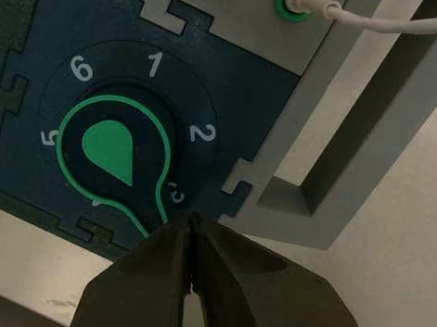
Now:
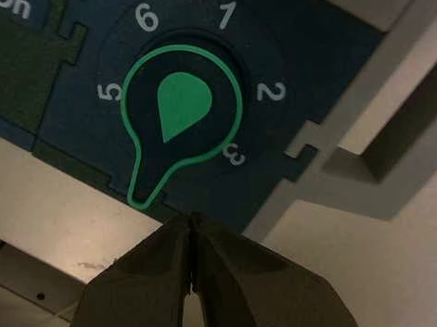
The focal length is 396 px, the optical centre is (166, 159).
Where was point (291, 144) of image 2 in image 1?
[227, 181]
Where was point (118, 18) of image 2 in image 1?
[55, 69]
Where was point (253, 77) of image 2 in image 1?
[185, 120]
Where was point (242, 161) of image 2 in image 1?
[182, 199]
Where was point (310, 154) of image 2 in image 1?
[245, 189]
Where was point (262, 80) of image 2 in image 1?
[193, 122]
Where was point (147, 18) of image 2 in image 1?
[82, 69]
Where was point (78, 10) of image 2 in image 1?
[17, 63]
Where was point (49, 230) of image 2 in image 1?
[16, 269]
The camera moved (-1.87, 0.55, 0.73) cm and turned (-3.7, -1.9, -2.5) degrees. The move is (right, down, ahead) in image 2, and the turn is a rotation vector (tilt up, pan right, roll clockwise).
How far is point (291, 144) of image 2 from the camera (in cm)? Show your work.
In image 1: (227, 181)
Lens distortion: small
Corrected for the turn = (227, 181) rotated by (3.7, 1.9, 2.5) degrees = (240, 158)
Shift in x = 240 - 291 = -51 px
Pixels from centre = 240 - 166 = 74 px
Depth = (focal length × move right - pixels from centre × move ahead) / shift = (396 × (-1.87) - 74 × 0.73) / (-51) = (-740.52 - 54.02) / (-51) = -794.54 / (-51) = 15.6 cm
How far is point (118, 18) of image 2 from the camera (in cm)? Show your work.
In image 1: (55, 69)
Lens distortion: small
Corrected for the turn = (55, 69) rotated by (3.7, 1.9, 2.5) degrees = (72, 38)
Shift in x = 72 - 118 = -46 px
Pixels from centre = 72 - 166 = -94 px
Depth = (focal length × move right - pixels from centre × move ahead) / shift = (396 × (-1.87) - (-94) × 0.73) / (-46) = (-740.52 - (-68.62)) / (-46) = -671.9 / (-46) = 14.6 cm
